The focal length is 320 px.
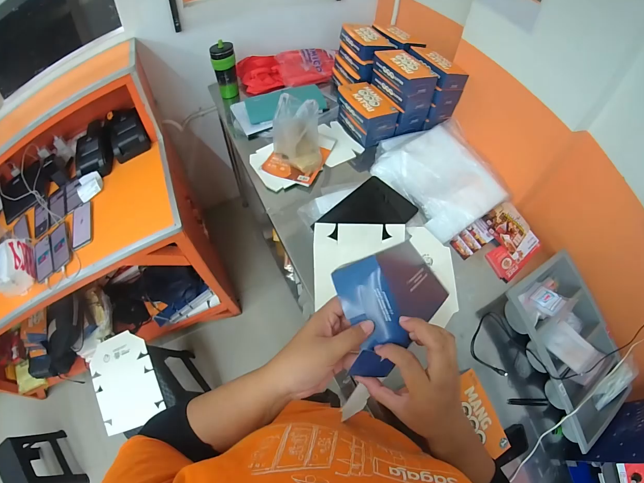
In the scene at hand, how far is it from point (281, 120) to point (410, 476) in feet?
2.598

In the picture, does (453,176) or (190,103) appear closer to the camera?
(453,176)

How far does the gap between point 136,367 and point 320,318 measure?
93.2 centimetres

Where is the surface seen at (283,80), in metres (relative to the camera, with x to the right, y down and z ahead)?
(-0.142, -0.596, 1.059)

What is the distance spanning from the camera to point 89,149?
81.9 centimetres

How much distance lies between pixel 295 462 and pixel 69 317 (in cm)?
121.7

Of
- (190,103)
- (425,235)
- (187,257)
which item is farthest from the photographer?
(190,103)

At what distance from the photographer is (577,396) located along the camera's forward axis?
528 mm

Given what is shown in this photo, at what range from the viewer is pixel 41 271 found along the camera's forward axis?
0.691m

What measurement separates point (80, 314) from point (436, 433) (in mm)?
1401

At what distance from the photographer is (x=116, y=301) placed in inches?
51.05

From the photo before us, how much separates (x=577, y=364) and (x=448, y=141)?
2.402 feet

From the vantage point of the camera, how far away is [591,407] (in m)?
0.555

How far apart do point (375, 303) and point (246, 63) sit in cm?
109.6

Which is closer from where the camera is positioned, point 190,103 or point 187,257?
point 187,257

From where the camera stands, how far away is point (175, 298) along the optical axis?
4.187ft

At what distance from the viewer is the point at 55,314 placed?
3.071ft

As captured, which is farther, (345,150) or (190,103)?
(190,103)

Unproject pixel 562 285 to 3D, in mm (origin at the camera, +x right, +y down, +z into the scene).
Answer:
(673, 107, 694)

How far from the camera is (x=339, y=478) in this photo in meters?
0.221

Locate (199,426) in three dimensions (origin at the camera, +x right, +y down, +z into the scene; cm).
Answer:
(-14.5, 21.3, 30.4)

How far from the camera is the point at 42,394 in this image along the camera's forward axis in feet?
3.513

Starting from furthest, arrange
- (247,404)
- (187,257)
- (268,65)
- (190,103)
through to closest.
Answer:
(190,103) → (268,65) → (187,257) → (247,404)
